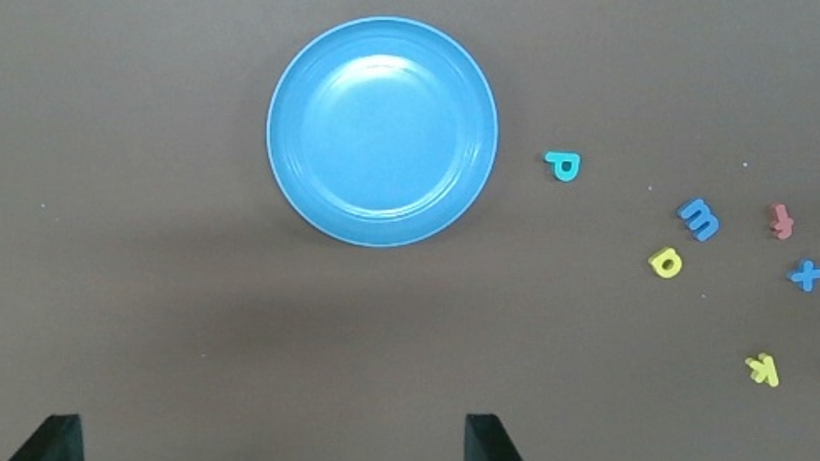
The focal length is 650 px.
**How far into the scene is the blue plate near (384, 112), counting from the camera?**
The depth is 567 millimeters.

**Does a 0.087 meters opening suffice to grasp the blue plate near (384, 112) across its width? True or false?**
false

